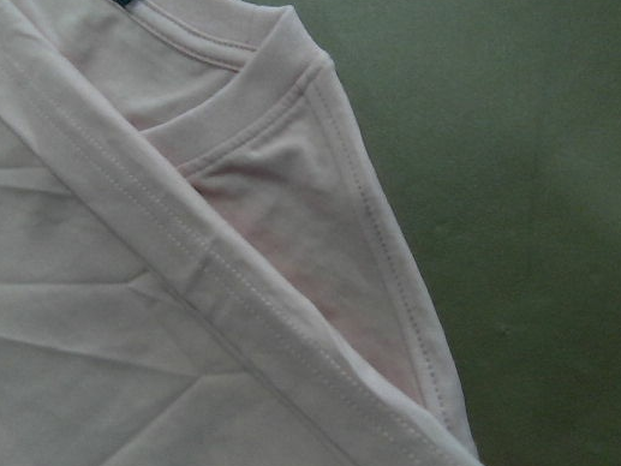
In this image, is pixel (169, 366) over 30 centimeters away from the camera? Format: JSON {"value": false}
Given 40 centimeters, is pixel (428, 177) nearer the camera than that? Format: JSON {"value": true}
Report the point-to-point distance between pixel (579, 143) and pixel (549, 102). Give it in cm. Format: JSON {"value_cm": 1.5}
Estimate the true distance between pixel (292, 127) and pixel (575, 197). Give it in cm. Format: JSON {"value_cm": 8.9}
Pixel (579, 143): more than 40 centimeters from the lens or not? Format: JSON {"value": false}
Report the depth value at pixel (575, 197). Give it in cm. Format: JSON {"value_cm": 16.8}
